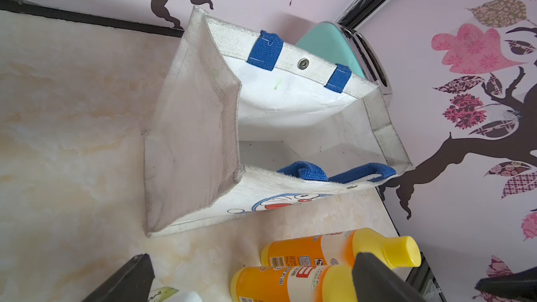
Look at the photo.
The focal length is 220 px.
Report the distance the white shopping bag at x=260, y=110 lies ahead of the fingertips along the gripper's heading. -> 25.9 cm from the fingertips.
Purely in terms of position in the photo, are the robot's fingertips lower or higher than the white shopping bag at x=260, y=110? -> In the photo, the robot's fingertips appear lower than the white shopping bag at x=260, y=110.
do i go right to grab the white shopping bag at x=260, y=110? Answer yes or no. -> yes
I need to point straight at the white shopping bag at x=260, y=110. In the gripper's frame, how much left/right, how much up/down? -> Move the gripper 1.5 cm right and 2.3 cm down.
